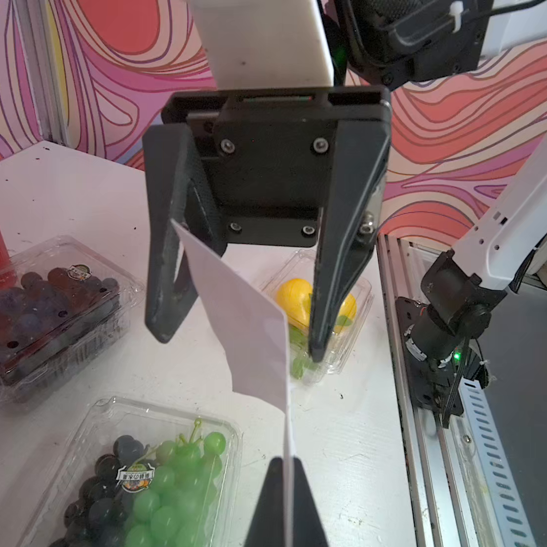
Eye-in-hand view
Work out how far left or right the large grape box at pixel [19, 328] is from the claw.
(A) 9.3 inches right
(B) 9.3 inches left
Answer:
B
How much must you move, and which ways, to put your fingers on the small sticker at pixel [135, 478]?
(A) 4.2 inches right, 5.3 inches up and 3.7 inches forward
(B) 4.2 inches left, 5.3 inches down and 3.7 inches forward
(C) 4.2 inches left, 5.3 inches up and 3.7 inches forward
(D) 4.2 inches right, 5.3 inches down and 3.7 inches forward
Answer:
B
Ignoring left-right and up-down, how far ahead of the fingers along the gripper's pointing direction is the large grape box at pixel [19, 328]?
(A) 10.5 inches
(B) 7.4 inches
Answer:
B
